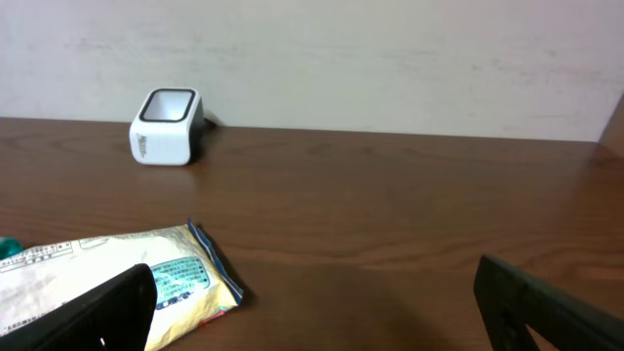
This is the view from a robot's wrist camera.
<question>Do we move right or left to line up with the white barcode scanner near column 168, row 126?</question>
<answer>For the white barcode scanner near column 168, row 126, it's left.</answer>
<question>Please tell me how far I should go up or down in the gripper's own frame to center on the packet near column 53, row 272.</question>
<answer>It's 0.104 meters down.</answer>
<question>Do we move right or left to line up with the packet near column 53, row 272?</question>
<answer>For the packet near column 53, row 272, it's left.</answer>
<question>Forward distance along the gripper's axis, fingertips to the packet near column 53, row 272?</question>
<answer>0.121 meters forward.</answer>
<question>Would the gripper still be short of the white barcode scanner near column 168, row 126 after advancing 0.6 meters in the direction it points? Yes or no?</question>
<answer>No.</answer>
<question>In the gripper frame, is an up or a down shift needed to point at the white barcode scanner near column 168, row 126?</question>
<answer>It's down in the gripper's frame.</answer>
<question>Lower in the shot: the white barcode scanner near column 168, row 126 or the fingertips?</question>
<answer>The fingertips are lower in the shot.</answer>
